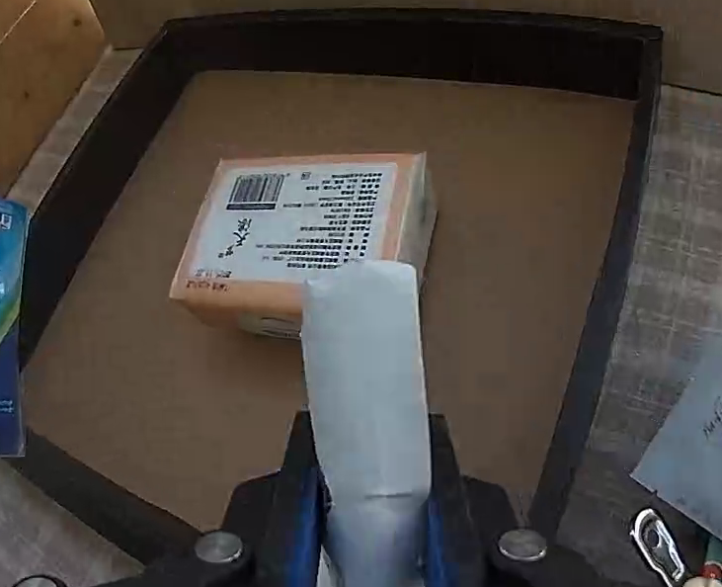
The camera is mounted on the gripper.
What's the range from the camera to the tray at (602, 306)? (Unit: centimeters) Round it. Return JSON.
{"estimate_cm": 22}
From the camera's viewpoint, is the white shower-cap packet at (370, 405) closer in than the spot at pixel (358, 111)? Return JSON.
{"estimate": true}
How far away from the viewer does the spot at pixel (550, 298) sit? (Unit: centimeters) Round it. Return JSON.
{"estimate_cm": 27}
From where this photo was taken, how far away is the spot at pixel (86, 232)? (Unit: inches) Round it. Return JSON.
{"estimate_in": 15}
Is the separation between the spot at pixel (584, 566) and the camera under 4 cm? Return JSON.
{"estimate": false}
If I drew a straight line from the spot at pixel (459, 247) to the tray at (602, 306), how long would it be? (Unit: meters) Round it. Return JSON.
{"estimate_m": 0.10}
